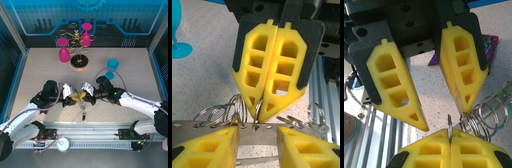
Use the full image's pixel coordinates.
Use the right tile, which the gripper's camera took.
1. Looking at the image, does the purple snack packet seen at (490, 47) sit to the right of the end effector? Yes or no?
yes
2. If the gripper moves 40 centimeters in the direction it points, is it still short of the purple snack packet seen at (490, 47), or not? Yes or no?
no
